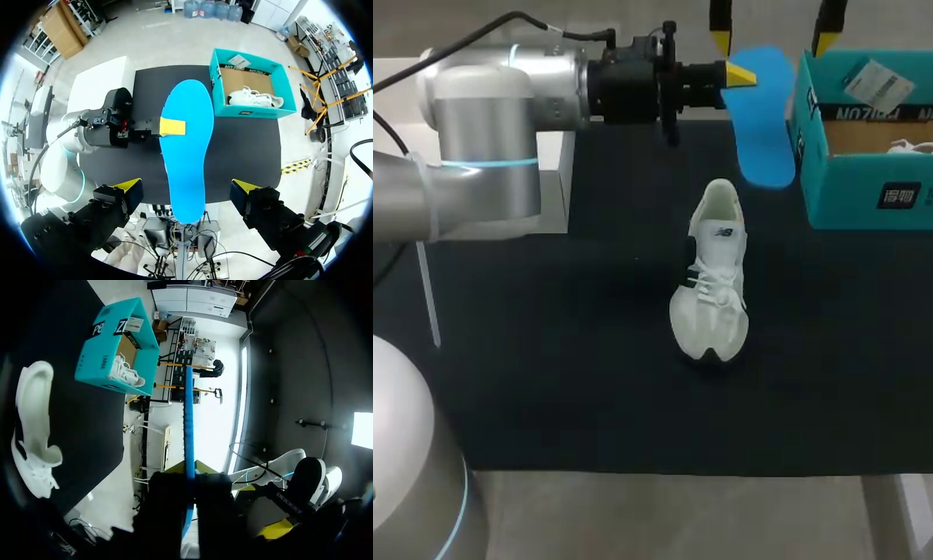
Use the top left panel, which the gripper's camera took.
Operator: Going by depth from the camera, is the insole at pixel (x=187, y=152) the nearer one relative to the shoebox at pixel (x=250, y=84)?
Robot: Yes
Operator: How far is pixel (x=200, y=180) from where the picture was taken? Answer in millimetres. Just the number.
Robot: 193
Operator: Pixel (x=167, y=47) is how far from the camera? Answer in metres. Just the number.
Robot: 1.456
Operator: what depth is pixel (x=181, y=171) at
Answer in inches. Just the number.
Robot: 7.5
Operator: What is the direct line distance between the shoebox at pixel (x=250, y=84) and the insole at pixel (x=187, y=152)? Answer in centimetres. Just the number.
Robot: 60.5
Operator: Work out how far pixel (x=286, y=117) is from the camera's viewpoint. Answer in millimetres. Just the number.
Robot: 1370
